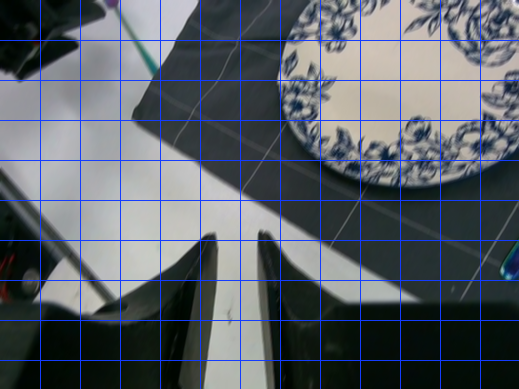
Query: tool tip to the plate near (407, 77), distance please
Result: 9.1 inches
